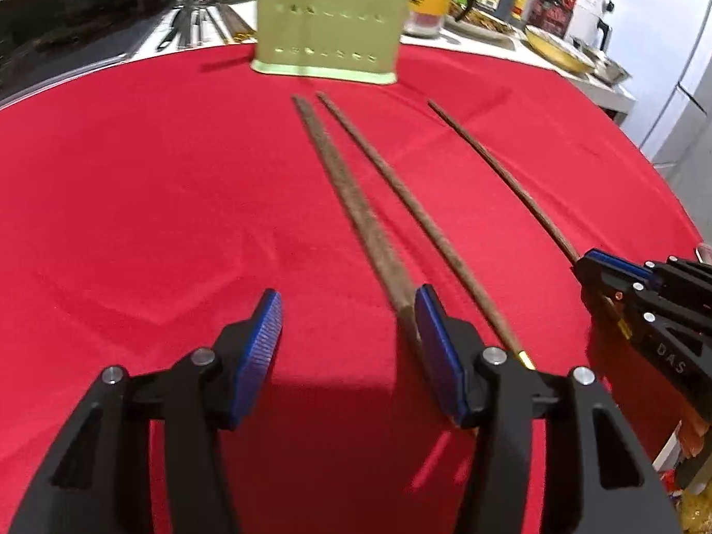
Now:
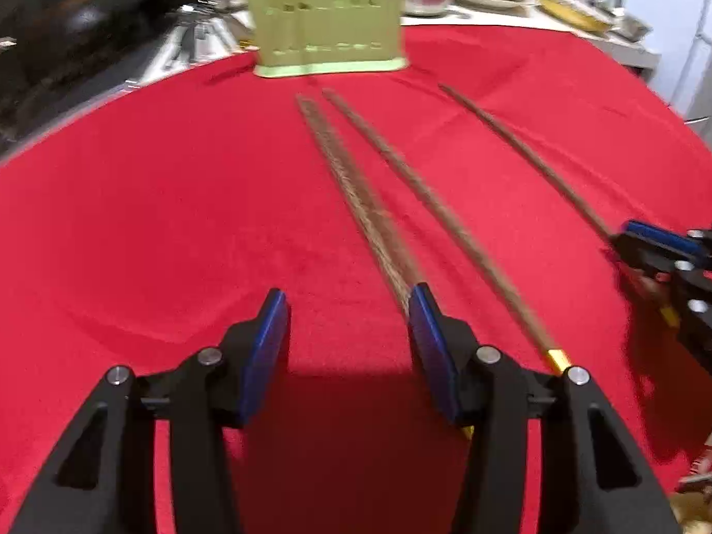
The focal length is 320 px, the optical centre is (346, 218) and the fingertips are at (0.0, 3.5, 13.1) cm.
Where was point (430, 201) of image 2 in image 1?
[416, 210]
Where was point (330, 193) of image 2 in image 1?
[322, 190]
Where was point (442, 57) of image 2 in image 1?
[431, 78]
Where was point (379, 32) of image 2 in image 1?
[378, 46]
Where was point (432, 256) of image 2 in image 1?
[415, 260]
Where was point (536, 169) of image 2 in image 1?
[514, 192]
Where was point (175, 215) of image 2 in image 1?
[163, 194]
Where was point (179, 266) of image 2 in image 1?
[165, 246]
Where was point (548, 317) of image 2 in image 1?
[517, 323]
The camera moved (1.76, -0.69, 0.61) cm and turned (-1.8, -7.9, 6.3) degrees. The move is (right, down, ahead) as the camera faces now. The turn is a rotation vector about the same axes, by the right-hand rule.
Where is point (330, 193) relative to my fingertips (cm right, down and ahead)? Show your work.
In image 1: (322, 190)
Lens distortion: small
Corrected for the turn = (322, 190) rotated by (1.8, 7.9, -6.3) degrees = (363, 180)
Disparity in x = 363 - 330 = 33 px
Pixels from centre = 363 - 346 = 17 px
Depth = (focal length * move right - pixels from centre * move ahead) / disparity = (320 * 1.76 - 17 * 0.61) / 33 = (563.2 - 10.37) / 33 = 552.83 / 33 = 16.8 cm
Right of the camera = (x - centre x) * depth / focal length = (330 - 346) * 16.8 / 320 = -0.8 cm
Down from the camera = (y - centre y) * depth / focal length = (193 - 218) * 16.8 / 320 = -1.3 cm
Offset = (right, down, depth) - fingertips = (-0.8, -1.3, 16.8) - (0.0, 3.5, 13.1) = (-0.8, -4.8, 3.7) cm
Would the fingertips close on that exact spot? no
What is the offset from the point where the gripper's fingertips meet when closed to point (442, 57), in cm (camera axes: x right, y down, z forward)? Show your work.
In image 1: (431, 78)
Lens distortion: too large to triangulate
Depth by eye ≈ 28.3 cm
Right of the camera ≈ 9.7 cm
Down from the camera ≈ -16.3 cm
Offset = (right, down, depth) - fingertips = (9.7, -16.3, 28.3) - (0.0, 3.5, 13.1) = (9.7, -19.8, 15.2) cm
Would the fingertips close on that exact spot? no
